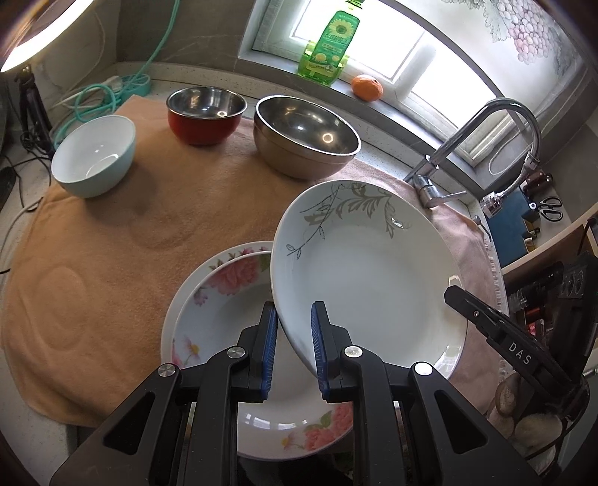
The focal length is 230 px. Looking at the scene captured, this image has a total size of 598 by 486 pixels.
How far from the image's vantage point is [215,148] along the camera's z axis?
0.911 ft

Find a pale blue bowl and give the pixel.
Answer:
(93, 153)

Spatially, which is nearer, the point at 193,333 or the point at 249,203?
the point at 193,333

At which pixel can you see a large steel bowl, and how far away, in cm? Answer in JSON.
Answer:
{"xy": [307, 135], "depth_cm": 30.6}

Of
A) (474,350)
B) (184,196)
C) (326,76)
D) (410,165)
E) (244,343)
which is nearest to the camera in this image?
(244,343)

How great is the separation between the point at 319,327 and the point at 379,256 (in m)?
0.120

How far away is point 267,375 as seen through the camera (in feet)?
0.238

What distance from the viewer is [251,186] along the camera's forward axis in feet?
0.882

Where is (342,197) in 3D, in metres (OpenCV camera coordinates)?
(0.039, -0.042, 0.185)

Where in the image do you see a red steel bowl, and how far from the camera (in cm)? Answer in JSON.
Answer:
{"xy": [206, 111], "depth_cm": 27.9}

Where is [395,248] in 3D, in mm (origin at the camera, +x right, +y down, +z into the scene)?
(95, 0, 202)

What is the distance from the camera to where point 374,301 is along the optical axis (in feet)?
0.570

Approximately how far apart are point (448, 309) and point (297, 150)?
22.0 centimetres

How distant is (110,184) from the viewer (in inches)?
6.90

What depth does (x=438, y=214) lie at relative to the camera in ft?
1.339

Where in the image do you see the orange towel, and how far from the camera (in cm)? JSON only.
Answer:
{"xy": [112, 242], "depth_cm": 18.1}

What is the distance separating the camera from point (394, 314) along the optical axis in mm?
173

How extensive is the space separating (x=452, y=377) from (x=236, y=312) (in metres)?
0.331

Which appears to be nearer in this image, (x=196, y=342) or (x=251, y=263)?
(x=196, y=342)

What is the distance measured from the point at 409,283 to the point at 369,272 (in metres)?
0.044

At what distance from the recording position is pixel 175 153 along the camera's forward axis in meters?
0.252
